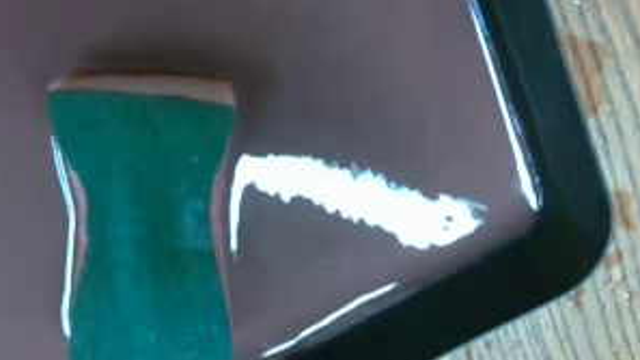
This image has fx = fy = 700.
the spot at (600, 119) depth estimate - 261mm.
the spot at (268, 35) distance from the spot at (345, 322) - 107mm.
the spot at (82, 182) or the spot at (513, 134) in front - The spot at (82, 182).
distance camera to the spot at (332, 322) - 260mm.
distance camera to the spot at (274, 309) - 257mm.
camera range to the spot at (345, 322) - 261mm.
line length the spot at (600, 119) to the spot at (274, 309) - 141mm.
